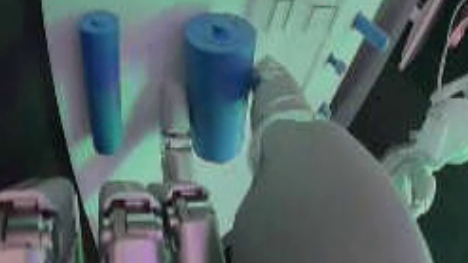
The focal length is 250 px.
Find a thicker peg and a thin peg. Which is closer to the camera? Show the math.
Thicker peg: pixel (218, 82), depth ≈ 11.4 cm
Thin peg: pixel (99, 78), depth ≈ 8.2 cm
Compare the depths: 8.2 < 11.4
Closer to the camera: thin peg
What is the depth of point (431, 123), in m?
0.348
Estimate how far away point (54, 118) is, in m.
0.097
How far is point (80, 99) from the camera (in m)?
0.098
